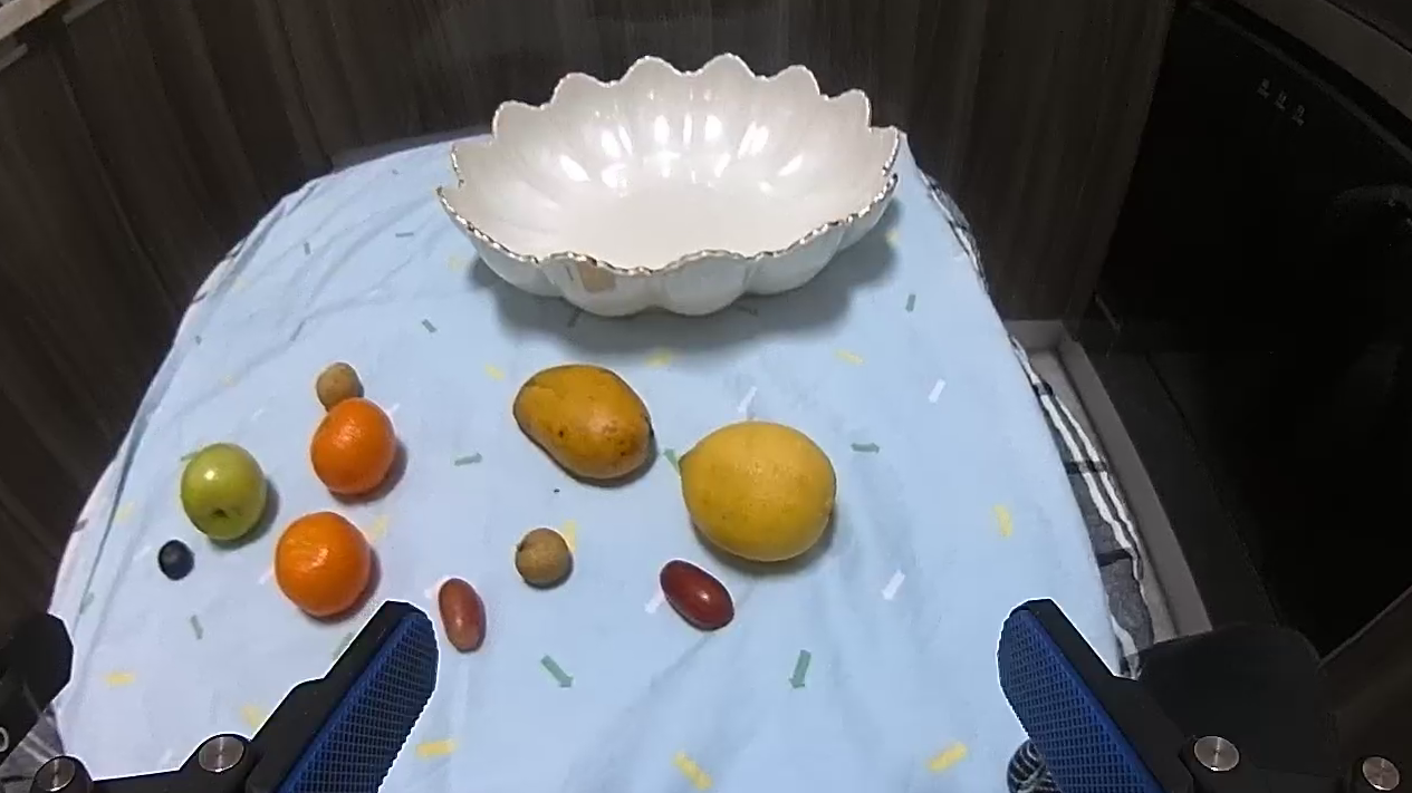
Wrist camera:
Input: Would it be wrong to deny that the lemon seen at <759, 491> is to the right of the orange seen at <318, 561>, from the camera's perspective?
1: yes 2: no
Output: 1
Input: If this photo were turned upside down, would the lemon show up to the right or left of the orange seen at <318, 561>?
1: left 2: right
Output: 1
